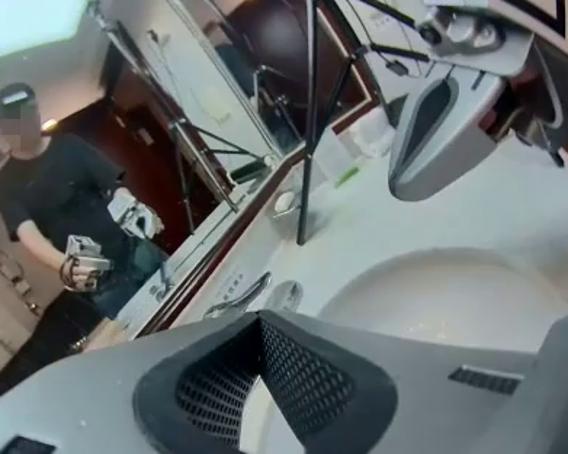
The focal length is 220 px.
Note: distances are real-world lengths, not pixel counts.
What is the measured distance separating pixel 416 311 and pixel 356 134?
51.0cm

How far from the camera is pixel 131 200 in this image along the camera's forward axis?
61.3 cm

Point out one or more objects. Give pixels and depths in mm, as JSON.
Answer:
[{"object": "faucet", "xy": [244, 295], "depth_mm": 421}]

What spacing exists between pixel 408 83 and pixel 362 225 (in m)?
0.503

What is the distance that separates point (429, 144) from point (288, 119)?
2.592 ft

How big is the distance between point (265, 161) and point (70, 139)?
2.900 feet

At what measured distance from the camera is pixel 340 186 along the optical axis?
601 mm

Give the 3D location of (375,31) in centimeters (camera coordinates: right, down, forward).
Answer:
(28.5, -55.7, 47.5)

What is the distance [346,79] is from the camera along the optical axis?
1.152 ft

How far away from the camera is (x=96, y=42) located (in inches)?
30.91

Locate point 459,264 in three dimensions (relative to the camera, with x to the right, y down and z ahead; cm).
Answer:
(24.6, 5.8, 27.0)

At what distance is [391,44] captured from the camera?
0.491m

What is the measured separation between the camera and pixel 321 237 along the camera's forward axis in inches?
18.77

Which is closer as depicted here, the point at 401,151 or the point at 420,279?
the point at 401,151

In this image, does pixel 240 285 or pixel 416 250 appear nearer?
pixel 416 250

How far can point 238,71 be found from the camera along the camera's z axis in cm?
72.1

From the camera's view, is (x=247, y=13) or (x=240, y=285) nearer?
(x=240, y=285)

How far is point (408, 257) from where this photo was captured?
0.325 meters
